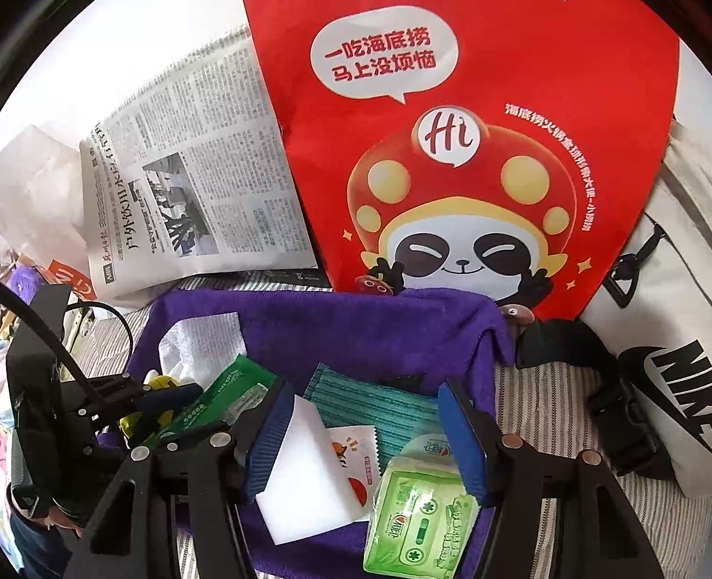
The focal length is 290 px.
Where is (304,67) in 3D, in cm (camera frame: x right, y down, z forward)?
(-2.9, -12.1, 12.1)

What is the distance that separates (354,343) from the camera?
0.230m

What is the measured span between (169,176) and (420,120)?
20.5cm

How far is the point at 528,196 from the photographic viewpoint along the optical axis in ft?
0.443

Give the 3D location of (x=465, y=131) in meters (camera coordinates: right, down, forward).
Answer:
(0.055, -0.082, 0.126)

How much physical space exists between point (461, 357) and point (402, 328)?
50 mm

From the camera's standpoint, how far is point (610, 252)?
0.135m

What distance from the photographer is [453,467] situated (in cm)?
12.5

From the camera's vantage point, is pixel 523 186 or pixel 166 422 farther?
pixel 166 422

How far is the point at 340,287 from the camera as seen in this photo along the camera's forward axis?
25.4 centimetres

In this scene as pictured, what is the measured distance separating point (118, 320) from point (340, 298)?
365 millimetres

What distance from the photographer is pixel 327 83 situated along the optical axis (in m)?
0.127

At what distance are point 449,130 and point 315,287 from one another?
0.626 feet

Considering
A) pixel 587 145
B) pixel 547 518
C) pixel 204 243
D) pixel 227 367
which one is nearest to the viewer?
pixel 587 145

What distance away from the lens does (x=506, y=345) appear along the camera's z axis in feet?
0.597

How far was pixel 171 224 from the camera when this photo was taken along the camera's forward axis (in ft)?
0.772

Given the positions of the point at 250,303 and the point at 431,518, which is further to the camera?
the point at 250,303

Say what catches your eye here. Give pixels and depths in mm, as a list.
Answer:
- white foam block (309, 465): 130 mm
- tissue pack (417, 516): 113 mm
